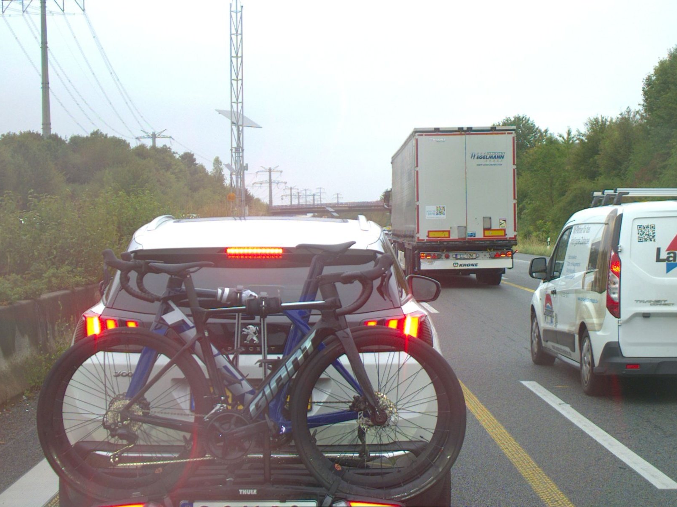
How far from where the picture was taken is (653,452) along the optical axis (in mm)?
10062

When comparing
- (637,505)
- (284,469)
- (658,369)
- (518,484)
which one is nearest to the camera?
(284,469)

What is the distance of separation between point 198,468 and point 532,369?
10.5 meters

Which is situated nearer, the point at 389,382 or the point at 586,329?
the point at 389,382

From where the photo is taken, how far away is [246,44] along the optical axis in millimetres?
64957

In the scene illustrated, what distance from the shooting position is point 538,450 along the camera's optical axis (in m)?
10.1

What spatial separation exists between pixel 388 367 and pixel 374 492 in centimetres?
82

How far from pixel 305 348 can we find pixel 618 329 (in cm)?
709

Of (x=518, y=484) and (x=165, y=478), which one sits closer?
(x=165, y=478)

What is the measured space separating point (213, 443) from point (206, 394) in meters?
0.20

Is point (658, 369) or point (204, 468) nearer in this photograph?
point (204, 468)

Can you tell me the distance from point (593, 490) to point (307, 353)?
10.8 feet

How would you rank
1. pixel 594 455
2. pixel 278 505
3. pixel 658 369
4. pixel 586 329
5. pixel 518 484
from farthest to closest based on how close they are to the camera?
pixel 586 329, pixel 658 369, pixel 594 455, pixel 518 484, pixel 278 505

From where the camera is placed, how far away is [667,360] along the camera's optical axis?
12.1 meters

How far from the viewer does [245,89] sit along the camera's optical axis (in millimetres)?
64929

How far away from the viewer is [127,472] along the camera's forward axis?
18.0 ft

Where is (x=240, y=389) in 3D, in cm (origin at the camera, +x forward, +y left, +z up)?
(568, 38, -53)

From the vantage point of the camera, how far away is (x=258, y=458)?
550 centimetres

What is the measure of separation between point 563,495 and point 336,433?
120 inches

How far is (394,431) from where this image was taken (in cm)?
554

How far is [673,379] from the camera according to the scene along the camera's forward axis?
12.0 metres

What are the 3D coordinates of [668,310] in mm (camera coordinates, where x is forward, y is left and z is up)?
(12067, -2748, -474)

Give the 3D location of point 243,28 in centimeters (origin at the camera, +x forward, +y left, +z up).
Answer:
(6484, 426, 1002)
